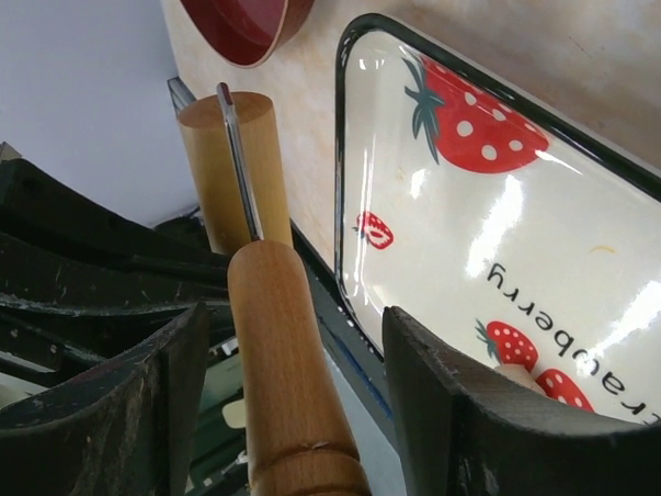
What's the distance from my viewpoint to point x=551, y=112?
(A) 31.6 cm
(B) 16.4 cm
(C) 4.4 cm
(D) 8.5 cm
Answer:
(B) 16.4 cm
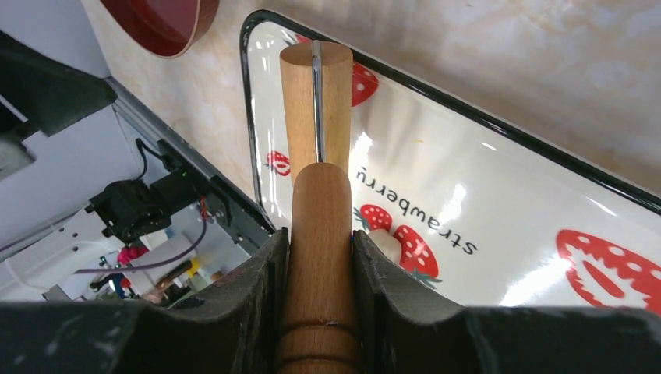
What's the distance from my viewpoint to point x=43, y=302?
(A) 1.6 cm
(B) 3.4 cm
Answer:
(B) 3.4 cm
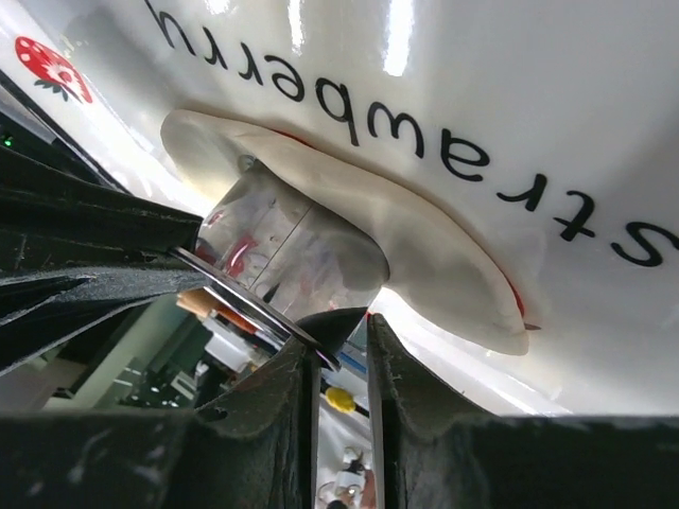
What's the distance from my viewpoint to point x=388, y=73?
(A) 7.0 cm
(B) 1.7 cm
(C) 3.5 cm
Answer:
(A) 7.0 cm
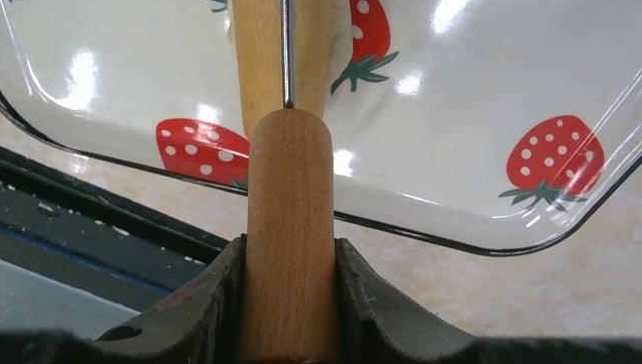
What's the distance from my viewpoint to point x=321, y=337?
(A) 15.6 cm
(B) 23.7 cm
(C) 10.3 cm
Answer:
(C) 10.3 cm
